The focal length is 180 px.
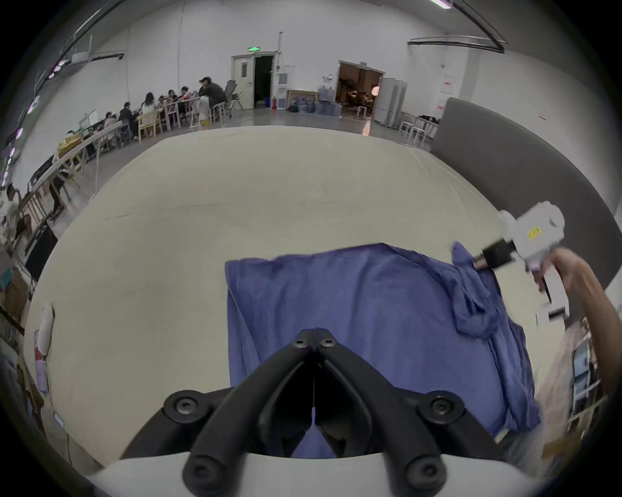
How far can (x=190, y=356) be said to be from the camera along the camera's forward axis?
19.9cm

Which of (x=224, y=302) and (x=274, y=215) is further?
(x=274, y=215)

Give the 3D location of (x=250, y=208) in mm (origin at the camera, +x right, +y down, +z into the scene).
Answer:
(-150, -99, 430)

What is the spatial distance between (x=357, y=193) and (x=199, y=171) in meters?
0.561

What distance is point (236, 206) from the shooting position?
43.1 cm

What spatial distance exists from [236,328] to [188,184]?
503 millimetres

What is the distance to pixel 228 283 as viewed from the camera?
287mm

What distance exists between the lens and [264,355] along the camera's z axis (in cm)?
22.3

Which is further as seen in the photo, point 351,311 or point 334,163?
point 334,163

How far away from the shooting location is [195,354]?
7.96 inches

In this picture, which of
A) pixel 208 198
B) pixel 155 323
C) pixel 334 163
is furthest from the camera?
pixel 334 163

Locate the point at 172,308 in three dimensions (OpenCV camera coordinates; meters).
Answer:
(-0.229, 0.098, 0.239)

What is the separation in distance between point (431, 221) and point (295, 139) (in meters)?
0.760

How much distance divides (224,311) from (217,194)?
0.344 meters

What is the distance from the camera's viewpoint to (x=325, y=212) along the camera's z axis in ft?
1.483

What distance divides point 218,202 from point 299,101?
21.251 feet

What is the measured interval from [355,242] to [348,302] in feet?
0.485

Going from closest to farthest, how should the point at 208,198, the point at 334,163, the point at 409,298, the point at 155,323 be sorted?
the point at 155,323
the point at 409,298
the point at 208,198
the point at 334,163

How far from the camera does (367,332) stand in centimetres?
26.4

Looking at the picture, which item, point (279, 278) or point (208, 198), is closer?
point (279, 278)

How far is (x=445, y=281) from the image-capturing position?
0.335 metres

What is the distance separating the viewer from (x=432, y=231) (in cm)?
47.1

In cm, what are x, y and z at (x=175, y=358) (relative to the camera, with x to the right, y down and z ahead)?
(-19.7, 16.0, 18.9)
